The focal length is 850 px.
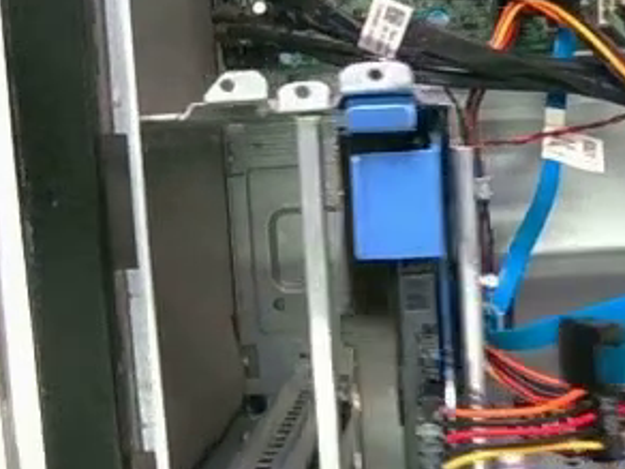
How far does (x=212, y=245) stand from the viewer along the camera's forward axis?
339 millimetres

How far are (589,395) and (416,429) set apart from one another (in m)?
0.048

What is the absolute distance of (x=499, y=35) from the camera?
29.3 centimetres

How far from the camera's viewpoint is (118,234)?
8.17 inches

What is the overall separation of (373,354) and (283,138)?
0.537ft

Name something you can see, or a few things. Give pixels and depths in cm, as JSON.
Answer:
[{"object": "disk", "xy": [412, 326], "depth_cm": 21.5}]

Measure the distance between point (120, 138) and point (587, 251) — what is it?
22.0 centimetres

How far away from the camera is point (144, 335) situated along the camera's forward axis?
211 millimetres

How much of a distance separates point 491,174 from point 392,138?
154 mm

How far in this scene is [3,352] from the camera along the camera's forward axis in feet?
1.340

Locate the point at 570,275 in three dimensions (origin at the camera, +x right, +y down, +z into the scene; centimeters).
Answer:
(11.1, 1.8, 35.5)

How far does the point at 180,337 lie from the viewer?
290 millimetres

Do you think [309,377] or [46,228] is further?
[309,377]

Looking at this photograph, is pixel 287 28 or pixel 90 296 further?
pixel 287 28

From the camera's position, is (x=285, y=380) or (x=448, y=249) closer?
(x=448, y=249)

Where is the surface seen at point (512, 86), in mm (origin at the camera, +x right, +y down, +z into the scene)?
(67, -50, 279)

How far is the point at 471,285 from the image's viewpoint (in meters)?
0.217

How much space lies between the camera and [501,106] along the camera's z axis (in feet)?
0.992
